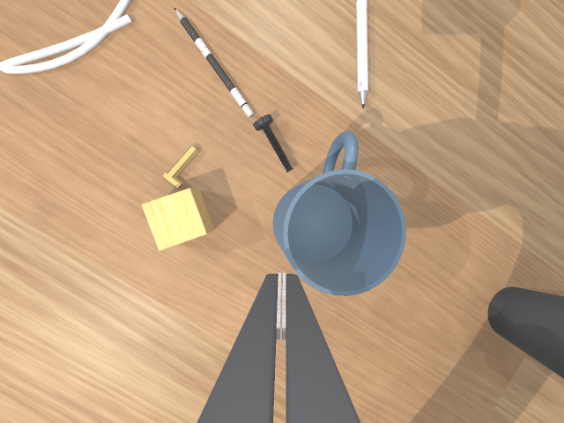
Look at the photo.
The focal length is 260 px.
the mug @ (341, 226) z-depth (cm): 26.5
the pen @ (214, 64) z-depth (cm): 24.5
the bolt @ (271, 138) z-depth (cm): 24.7
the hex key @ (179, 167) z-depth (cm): 24.3
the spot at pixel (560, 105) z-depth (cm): 29.4
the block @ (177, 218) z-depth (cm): 21.2
